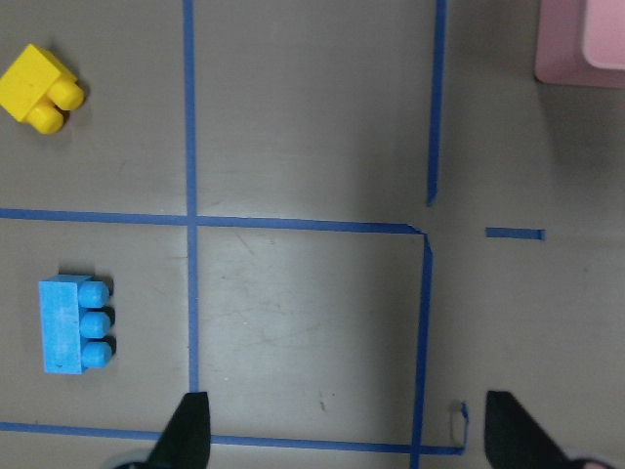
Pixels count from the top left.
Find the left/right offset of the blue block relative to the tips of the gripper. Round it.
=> Left 26 centimeters
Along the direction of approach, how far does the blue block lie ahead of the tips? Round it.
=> 28 centimeters
